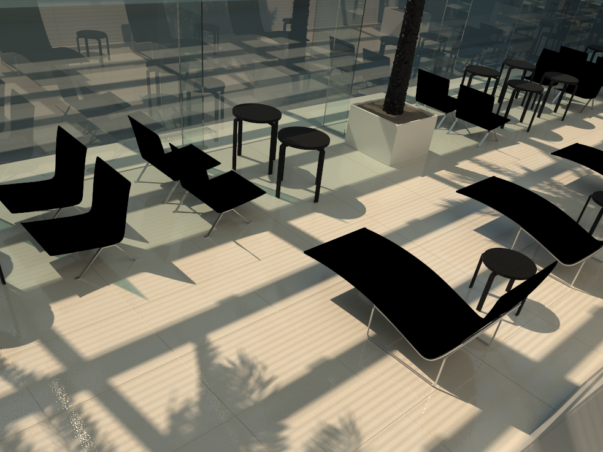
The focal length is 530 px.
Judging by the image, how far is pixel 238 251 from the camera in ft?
20.0

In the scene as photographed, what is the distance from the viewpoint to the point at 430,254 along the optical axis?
21.4 feet

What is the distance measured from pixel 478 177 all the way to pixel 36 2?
6.31 m

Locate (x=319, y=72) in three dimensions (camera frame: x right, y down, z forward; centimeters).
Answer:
(29, -244, 923)

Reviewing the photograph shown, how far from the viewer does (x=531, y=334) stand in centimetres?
536

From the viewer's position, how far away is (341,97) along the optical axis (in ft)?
30.7

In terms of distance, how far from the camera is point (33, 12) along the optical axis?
19.9 ft

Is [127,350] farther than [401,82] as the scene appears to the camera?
No

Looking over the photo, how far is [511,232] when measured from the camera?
7.22 meters

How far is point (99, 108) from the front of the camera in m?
6.95

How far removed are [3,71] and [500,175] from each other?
6991 millimetres

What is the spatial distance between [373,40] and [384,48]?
36 centimetres

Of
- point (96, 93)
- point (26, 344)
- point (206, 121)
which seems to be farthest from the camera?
point (206, 121)

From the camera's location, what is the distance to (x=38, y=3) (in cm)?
607

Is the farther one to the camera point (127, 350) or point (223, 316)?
point (223, 316)

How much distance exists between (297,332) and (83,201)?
11.1 ft

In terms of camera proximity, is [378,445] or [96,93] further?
[96,93]

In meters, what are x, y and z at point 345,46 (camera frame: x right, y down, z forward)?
(0.69, -2.76, 9.03)

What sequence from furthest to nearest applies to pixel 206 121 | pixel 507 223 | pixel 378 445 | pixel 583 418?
pixel 206 121 → pixel 507 223 → pixel 378 445 → pixel 583 418

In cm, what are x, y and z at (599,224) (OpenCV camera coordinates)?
(424, -1, 772)

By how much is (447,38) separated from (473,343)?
7.43 m

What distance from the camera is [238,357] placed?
462 cm

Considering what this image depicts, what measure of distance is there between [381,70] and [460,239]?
450 centimetres
